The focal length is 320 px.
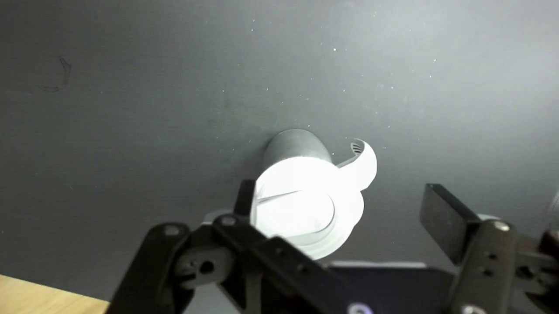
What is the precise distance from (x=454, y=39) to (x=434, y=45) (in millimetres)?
29

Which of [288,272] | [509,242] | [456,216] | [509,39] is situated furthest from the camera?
[509,39]

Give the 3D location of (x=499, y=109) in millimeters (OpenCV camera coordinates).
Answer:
(321, -72, 472)

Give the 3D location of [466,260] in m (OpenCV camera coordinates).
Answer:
(0.053, 0.029, 0.091)

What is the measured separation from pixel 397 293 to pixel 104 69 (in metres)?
0.51

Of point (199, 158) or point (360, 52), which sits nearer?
point (360, 52)

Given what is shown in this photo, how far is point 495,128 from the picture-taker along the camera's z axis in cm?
47.7

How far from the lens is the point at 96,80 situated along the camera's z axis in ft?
1.56

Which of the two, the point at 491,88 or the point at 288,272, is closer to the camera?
the point at 288,272

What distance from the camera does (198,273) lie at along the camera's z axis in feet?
0.37

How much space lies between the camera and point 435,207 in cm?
15.0

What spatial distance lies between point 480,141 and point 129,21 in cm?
54.4

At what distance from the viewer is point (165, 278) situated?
0.285ft

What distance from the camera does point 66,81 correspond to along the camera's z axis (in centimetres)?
47.6

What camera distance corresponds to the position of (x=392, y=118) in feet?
1.57

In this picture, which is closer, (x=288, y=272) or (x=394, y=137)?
(x=288, y=272)

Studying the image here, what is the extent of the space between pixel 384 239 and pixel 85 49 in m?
0.54

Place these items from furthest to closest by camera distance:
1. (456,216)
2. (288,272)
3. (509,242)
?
(456,216) > (509,242) > (288,272)

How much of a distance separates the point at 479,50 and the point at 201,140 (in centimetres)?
42.3

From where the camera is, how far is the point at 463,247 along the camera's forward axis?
12.8 centimetres

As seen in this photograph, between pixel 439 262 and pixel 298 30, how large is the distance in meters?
0.43

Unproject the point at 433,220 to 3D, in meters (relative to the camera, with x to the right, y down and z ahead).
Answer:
(0.072, 0.030, 0.152)

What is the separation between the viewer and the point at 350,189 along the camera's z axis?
0.26 m
